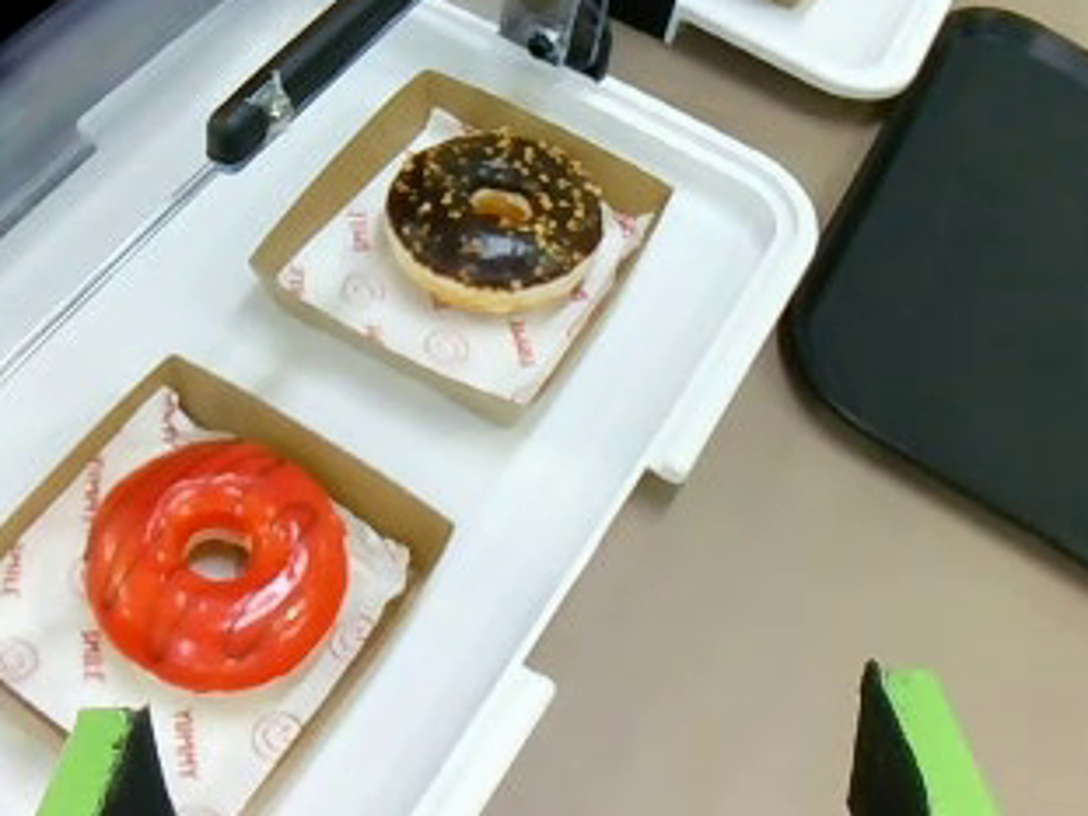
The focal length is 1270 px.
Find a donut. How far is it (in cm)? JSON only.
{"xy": [197, 632], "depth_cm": 40.5}
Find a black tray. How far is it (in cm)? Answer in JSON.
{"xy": [1054, 292], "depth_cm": 58.5}
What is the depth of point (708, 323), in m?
0.542
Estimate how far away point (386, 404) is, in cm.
50.5
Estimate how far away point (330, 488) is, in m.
0.461
